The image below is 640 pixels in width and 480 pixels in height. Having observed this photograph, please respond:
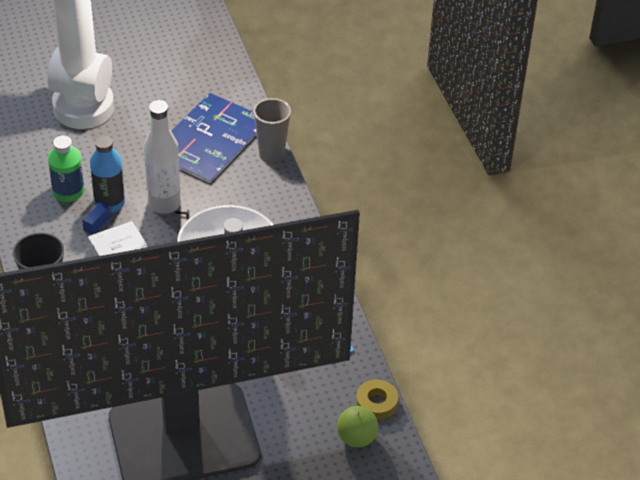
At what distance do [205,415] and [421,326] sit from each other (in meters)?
1.399

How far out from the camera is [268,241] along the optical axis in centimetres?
224.0

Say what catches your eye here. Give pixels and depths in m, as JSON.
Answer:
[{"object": "bottle", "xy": [161, 162], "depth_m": 2.768}]

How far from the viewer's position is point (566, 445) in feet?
11.939

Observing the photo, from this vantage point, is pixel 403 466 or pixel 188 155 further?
pixel 188 155

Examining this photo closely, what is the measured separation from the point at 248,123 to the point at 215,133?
0.068 m

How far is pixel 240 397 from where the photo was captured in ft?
8.425

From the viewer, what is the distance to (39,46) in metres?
3.168

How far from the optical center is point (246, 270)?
227.2 centimetres

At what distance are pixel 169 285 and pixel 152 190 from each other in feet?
1.970

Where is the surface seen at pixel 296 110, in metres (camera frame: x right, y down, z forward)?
(-0.065, -0.358, 4.395)

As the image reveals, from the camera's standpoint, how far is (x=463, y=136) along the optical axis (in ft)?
14.246

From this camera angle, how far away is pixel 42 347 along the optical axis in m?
2.272

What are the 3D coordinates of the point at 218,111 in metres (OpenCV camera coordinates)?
(-0.194, -0.245, 3.035)

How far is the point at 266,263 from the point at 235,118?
0.800 m

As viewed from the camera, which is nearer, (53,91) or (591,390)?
(53,91)

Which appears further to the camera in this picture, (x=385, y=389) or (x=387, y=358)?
(x=387, y=358)

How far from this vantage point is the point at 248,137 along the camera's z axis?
2.988m
